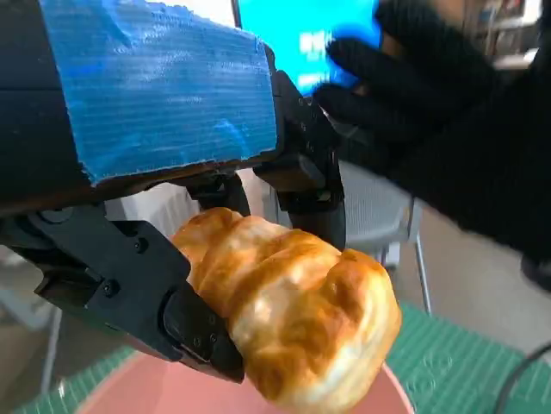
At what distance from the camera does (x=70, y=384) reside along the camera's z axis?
1.118 ft

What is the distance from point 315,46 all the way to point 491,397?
947mm

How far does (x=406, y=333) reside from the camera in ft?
1.160

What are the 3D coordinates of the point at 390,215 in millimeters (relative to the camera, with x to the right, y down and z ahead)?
(351, 18, 1021)

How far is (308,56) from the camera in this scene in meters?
0.985

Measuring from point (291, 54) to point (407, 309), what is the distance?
0.816 m

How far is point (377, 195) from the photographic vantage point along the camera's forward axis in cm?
99.3

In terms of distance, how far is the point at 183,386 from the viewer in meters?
0.247

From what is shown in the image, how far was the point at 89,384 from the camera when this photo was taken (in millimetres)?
338

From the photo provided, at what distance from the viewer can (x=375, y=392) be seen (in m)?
0.210

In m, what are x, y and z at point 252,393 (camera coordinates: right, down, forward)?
(-0.017, 0.148, 0.269)

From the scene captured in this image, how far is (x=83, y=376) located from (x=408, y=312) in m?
0.357

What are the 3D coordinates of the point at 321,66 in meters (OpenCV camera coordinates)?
(0.140, -0.423, 1.002)

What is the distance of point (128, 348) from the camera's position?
14.83 inches

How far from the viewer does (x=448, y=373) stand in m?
0.305

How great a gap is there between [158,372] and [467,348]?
285 mm
